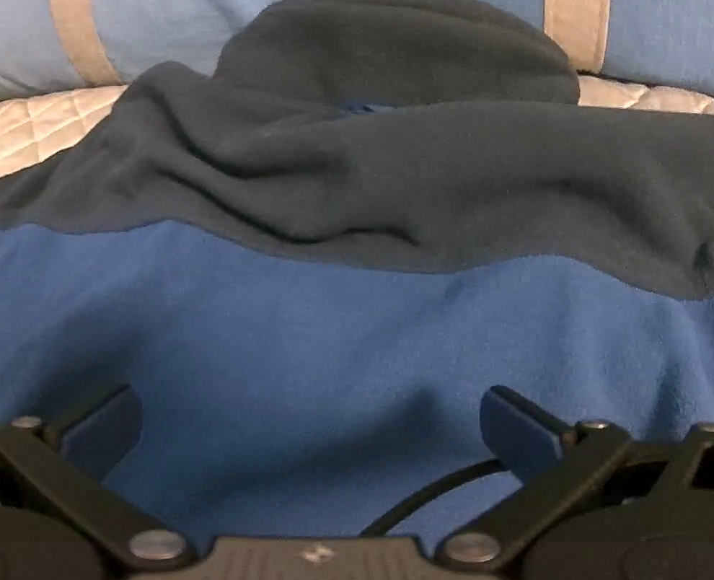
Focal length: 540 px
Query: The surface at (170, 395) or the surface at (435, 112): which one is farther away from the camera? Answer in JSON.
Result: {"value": "surface at (435, 112)"}
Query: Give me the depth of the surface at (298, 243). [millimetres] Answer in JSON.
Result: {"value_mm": 229}
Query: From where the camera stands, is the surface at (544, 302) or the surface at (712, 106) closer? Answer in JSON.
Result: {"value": "surface at (544, 302)"}
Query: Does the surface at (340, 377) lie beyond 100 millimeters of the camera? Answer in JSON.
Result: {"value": true}
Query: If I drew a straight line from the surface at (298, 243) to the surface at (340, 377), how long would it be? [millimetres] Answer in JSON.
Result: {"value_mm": 67}
